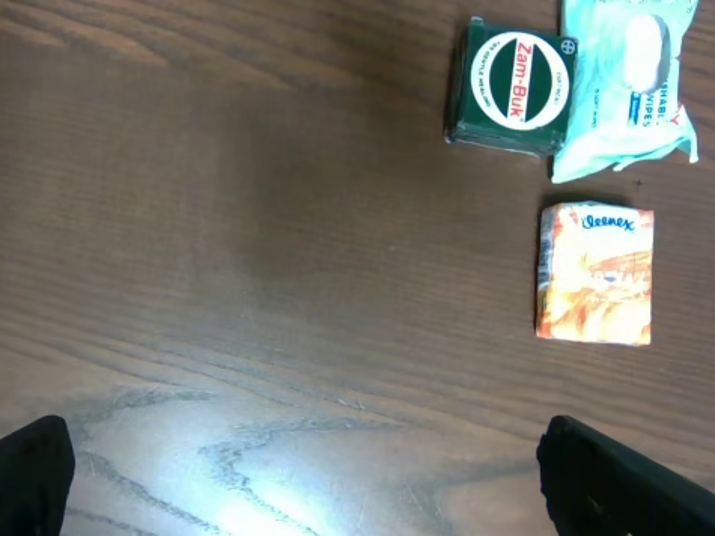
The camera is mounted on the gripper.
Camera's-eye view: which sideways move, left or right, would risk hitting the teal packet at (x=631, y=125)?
right

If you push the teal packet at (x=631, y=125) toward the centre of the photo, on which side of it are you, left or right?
right

